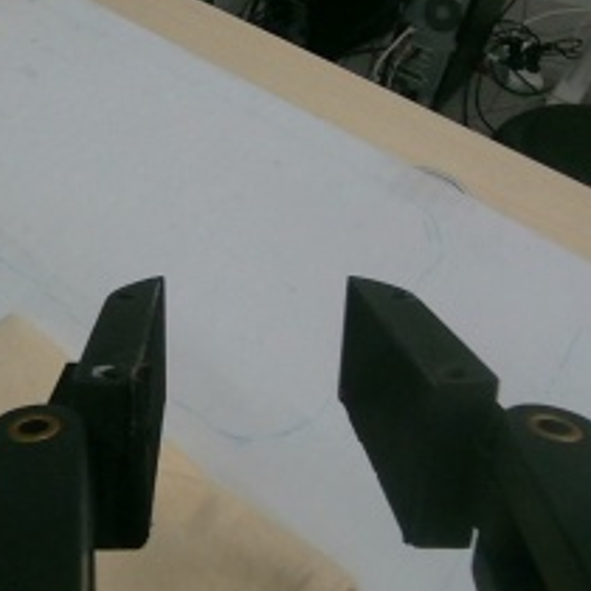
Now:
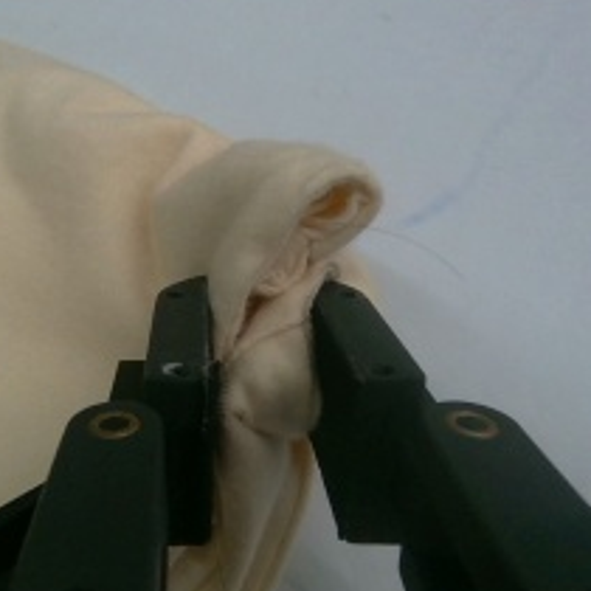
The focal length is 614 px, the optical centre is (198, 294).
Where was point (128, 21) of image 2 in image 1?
[133, 264]
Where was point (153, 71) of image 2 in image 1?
hidden
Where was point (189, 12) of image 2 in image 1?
[173, 266]
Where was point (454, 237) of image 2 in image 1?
[303, 451]
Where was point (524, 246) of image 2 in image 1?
[339, 462]
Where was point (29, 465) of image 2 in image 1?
hidden
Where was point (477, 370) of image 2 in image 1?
[299, 532]
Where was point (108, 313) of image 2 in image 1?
hidden
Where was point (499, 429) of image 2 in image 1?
on the gripper
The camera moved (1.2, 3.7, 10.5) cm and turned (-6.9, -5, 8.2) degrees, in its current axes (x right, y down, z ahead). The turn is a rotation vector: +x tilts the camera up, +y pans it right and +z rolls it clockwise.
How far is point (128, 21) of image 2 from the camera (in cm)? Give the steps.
Match in image 1: (133, 264)
Lens distortion: small
With the camera's turn undone = (133, 264) rotated by (6.9, 5, -8.2) degrees = (177, 196)
Disparity in y = 196 - 21 = 175 px
Pixels from centre = 196 - 294 = -98 px
Depth = (focal length * move down - pixels from centre * move ahead) / disparity = (614 * 3.7 - (-98) * 10.5) / 175 = (2271.8 - (-1029)) / 175 = 3300.8 / 175 = 18.9 cm
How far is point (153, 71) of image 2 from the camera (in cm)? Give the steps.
Match in image 1: hidden, so can't triangulate
Depth by eye: about 17.4 cm
